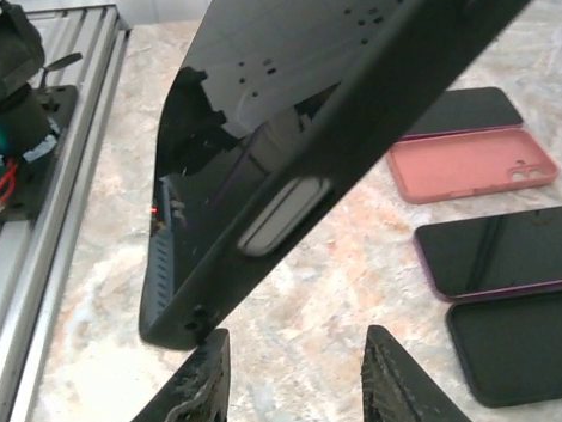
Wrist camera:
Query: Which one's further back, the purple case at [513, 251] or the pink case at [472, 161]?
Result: The pink case
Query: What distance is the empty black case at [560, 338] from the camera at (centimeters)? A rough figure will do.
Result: Roughly 33 cm
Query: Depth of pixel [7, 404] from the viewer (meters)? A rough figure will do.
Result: Roughly 0.33 m
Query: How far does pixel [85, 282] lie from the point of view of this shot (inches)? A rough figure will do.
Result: Roughly 15 in
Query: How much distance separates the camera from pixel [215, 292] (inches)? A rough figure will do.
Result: Roughly 3 in
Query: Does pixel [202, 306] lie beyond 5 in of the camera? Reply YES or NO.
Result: NO
